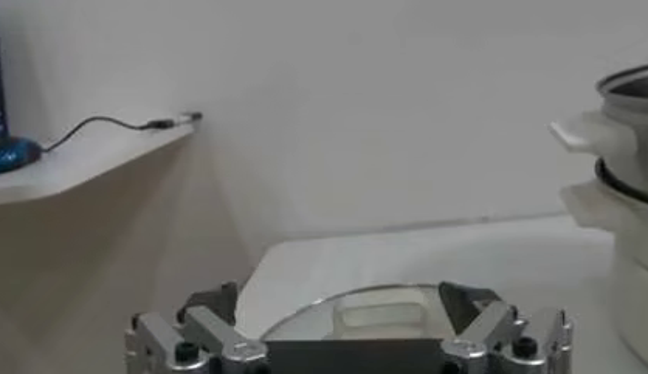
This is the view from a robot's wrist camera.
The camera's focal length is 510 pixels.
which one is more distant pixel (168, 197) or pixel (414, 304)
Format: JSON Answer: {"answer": "pixel (168, 197)"}
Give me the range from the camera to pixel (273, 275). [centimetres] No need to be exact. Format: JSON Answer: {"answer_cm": 69}
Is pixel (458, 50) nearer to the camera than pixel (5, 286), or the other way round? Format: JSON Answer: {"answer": "pixel (458, 50)"}
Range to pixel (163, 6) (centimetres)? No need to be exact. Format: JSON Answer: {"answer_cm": 75}
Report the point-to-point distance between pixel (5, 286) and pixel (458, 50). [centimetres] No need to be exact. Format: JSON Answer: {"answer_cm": 90}
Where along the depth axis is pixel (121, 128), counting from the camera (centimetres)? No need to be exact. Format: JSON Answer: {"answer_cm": 76}
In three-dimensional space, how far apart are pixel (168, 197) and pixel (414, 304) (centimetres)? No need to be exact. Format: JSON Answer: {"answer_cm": 52}
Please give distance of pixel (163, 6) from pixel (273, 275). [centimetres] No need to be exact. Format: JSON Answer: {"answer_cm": 43}
